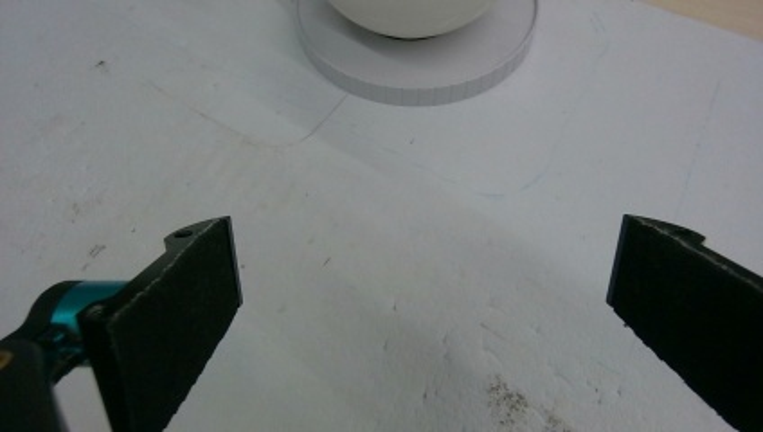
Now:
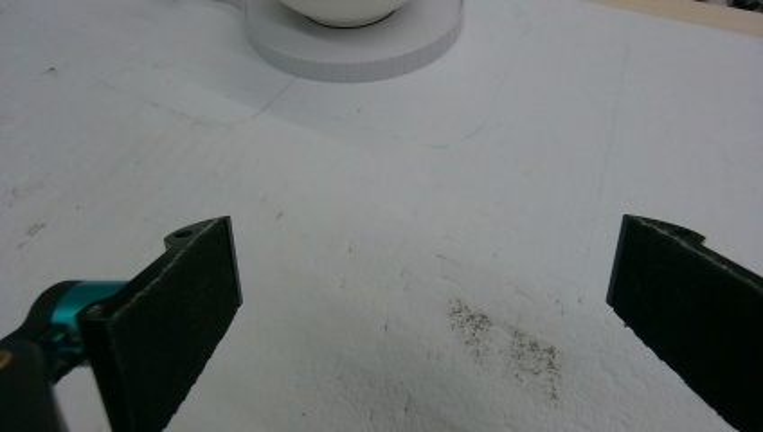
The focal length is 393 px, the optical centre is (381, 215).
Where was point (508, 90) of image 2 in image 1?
[574, 131]
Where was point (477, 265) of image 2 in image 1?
[520, 339]
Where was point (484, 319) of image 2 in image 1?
[521, 400]
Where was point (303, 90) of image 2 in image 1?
[355, 111]
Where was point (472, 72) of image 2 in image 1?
[537, 103]
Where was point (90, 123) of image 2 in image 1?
[141, 132]
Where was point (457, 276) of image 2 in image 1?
[499, 349]
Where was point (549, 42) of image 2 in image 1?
[628, 69]
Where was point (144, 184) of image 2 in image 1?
[195, 210]
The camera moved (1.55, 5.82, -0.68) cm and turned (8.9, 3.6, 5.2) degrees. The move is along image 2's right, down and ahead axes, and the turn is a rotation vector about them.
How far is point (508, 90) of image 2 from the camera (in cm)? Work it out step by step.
In image 1: (574, 131)
Lens distortion: small
Without the rotation = (574, 131) rotated by (-8.9, -3.6, -5.2) degrees = (535, 180)
Disparity in y = 180 - 90 = 90 px
Pixels from centre = 180 - 215 = -35 px
Depth = (focal length × move down - pixels from centre × move ahead) / disparity = (393 × 5.82 - (-35) × (-0.68)) / 90 = (2287.26 - 23.8) / 90 = 2263.46 / 90 = 25.1 cm
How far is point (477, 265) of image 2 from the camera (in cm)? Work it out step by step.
In image 1: (520, 339)
Lens distortion: small
Without the rotation = (520, 339) rotated by (-8.9, -3.6, -5.2) degrees = (514, 394)
Disparity in y = 394 - 265 = 129 px
Pixels from centre = 394 - 215 = 179 px
Depth = (focal length × move down - pixels from centre × move ahead) / disparity = (393 × 5.82 - 179 × (-0.68)) / 129 = (2287.26 - (-121.72)) / 129 = 2408.98 / 129 = 18.7 cm
